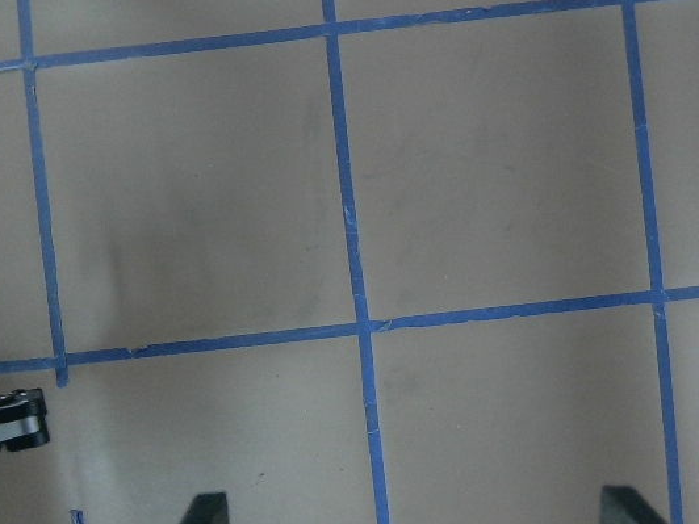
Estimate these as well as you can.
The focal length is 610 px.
From this vantage point, how far off is the point at (x=502, y=174)? Use millimeters. No need to be exact.
Answer:
488 mm
Depth to the point at (x=280, y=240), please. Use millimeters. No need to be exact.
Answer:
492 mm
Could you estimate how far the point at (x=326, y=34) is from the camera? Use millimeters. No need to be exact.
Answer:
492 mm
Depth of the point at (x=590, y=512) from the viewer? Use millimeters. No need to be exact.
Answer:
484 mm
Depth of the point at (x=509, y=380) from the viewer? Use millimeters. No need to be exact.
Answer:
486 mm
Find the distance between the point at (x=280, y=240) and the point at (x=509, y=380). Use millimeters. No need to be exact.
Answer:
215 mm
Using depth, how far is the point at (x=590, y=512) from the point at (x=502, y=174)? Use millimeters. No need to be exact.
Answer:
284 mm
What's the as-the-crow-flies distance from the point at (x=672, y=128) to the point at (x=597, y=277)? Use millimeters. No need to be exact.
Answer:
133 mm
